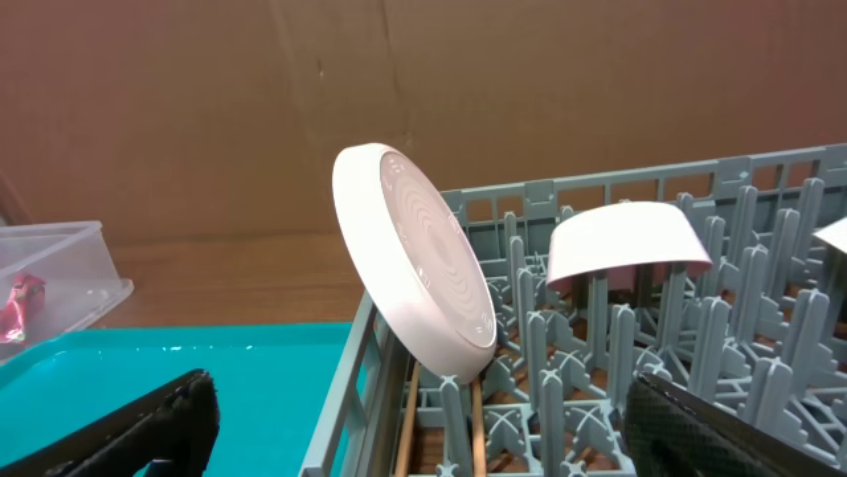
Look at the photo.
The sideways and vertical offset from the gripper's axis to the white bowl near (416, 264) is 0.3 cm left and 4.4 cm down.
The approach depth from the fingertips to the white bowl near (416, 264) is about 14.3 cm.
